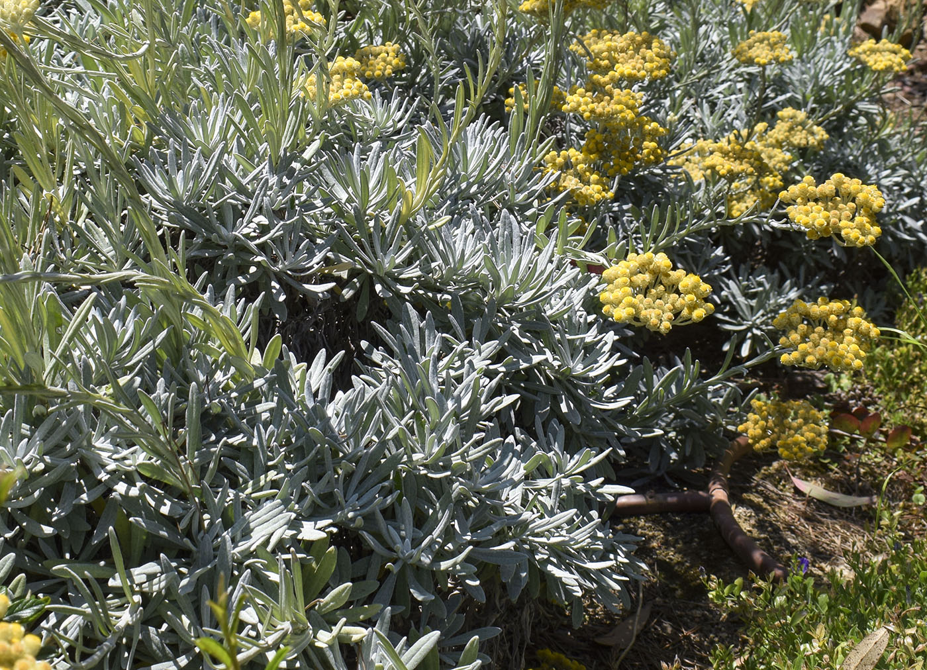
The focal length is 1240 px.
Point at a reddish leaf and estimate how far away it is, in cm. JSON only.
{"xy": [831, 495], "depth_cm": 77.7}
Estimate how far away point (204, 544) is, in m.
0.519
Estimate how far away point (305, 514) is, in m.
0.531
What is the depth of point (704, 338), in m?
0.878
